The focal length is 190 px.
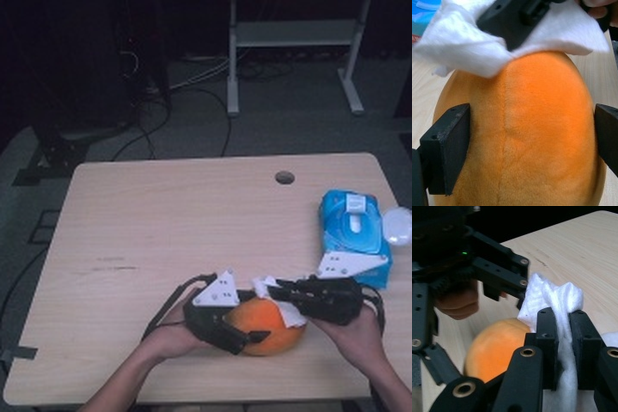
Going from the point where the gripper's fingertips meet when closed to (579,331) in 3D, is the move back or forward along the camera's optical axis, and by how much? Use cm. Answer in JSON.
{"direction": "back", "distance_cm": 3.3}

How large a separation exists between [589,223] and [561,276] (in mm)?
290

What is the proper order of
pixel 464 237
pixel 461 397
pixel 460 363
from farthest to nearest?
pixel 460 363 → pixel 464 237 → pixel 461 397

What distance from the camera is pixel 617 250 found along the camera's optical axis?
1.256 feet

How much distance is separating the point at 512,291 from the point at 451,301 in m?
0.056

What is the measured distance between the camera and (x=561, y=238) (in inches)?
19.11

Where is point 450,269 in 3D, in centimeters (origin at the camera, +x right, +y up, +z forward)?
(-5.1, 3.2, 15.9)

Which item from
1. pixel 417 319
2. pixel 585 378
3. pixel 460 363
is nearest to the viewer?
pixel 585 378

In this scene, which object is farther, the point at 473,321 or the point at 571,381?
the point at 473,321

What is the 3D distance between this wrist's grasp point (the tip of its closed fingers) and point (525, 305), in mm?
27

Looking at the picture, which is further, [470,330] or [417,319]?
[470,330]

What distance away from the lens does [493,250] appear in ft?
0.546

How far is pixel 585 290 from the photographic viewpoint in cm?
30.7

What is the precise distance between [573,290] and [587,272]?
0.839 ft

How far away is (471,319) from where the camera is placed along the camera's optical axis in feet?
1.044

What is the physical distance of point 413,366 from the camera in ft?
3.882

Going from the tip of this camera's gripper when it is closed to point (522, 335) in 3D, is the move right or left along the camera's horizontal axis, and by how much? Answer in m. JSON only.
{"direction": "left", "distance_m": 0.020}

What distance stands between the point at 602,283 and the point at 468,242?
24.0 cm

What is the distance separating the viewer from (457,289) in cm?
17.5

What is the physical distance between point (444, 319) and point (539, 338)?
28.8 cm

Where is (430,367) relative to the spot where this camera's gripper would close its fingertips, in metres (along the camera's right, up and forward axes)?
(-0.071, -0.026, 0.001)

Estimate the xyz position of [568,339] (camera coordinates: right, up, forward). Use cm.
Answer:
(2.6, -1.5, 8.8)

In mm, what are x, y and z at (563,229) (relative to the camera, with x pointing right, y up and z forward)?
(141, 231, 525)

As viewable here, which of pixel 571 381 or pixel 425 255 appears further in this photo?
pixel 425 255

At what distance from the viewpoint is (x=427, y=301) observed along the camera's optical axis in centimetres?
14.5

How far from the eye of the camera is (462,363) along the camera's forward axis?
255 mm
